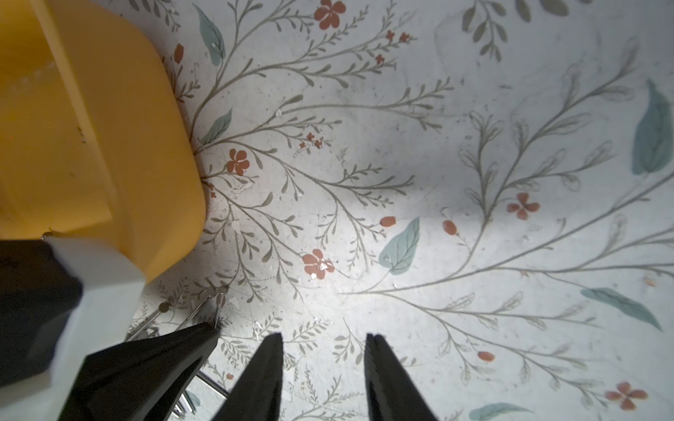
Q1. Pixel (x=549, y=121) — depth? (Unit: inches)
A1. Roughly 4.7 inches.

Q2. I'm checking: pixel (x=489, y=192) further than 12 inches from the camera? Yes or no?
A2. No

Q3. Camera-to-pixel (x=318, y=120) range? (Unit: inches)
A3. Estimated at 5.5 inches.

